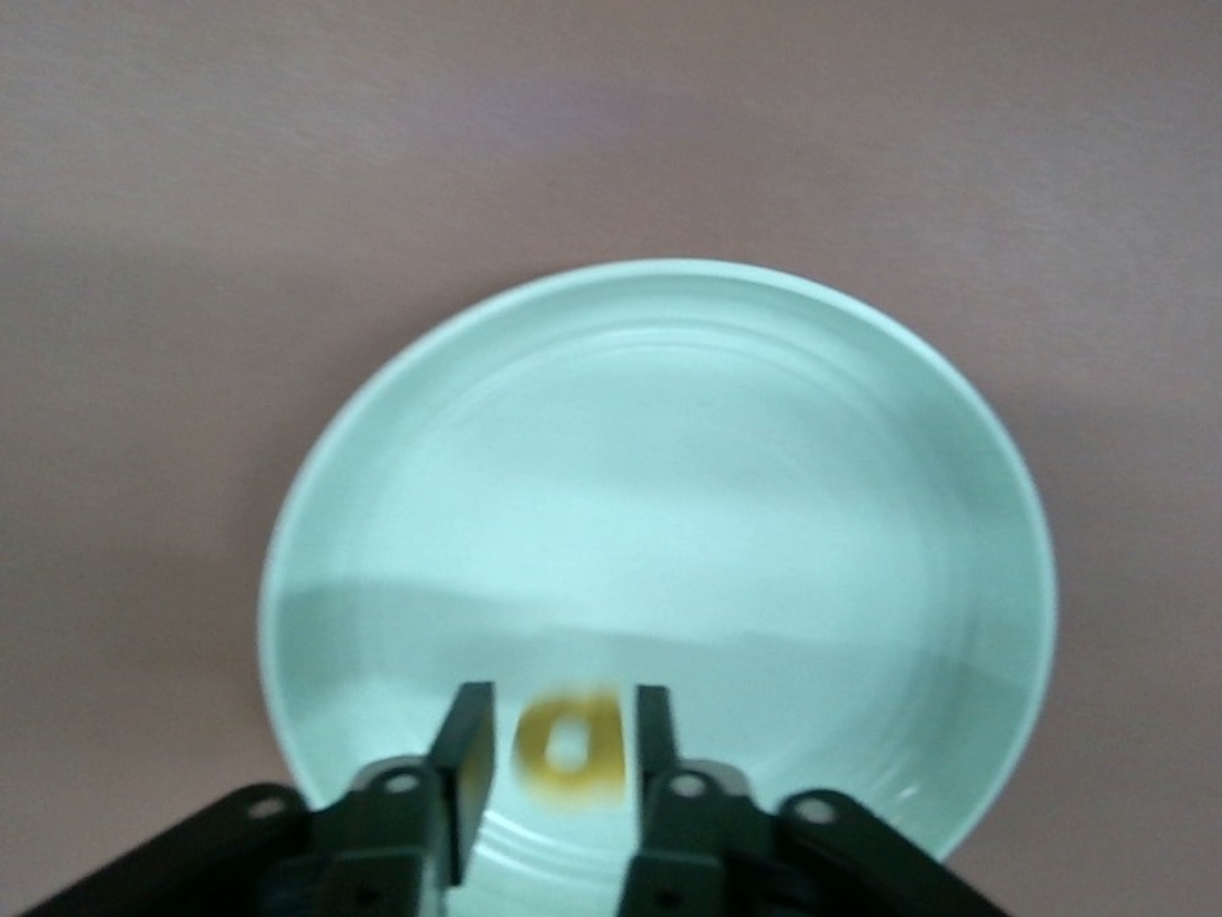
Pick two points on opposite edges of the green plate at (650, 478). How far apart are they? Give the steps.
Real span ≈ 19.2 cm
Edge pixels: (258, 649), (1043, 516)
Span in pixels = √((1043 − 258)² + (649 − 516)²) = 796 px
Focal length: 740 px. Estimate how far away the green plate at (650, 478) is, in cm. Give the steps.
Depth = focal length × real span ÷ span in pixels = 740 × 19.2 ÷ 796 = 17.8 cm
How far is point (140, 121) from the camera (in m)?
0.171
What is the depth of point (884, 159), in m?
0.181
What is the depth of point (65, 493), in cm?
19.3
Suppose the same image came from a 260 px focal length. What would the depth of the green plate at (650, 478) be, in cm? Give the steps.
Depth = focal length × real span ÷ span in pixels = 260 × 19.2 ÷ 796 = 6.3 cm
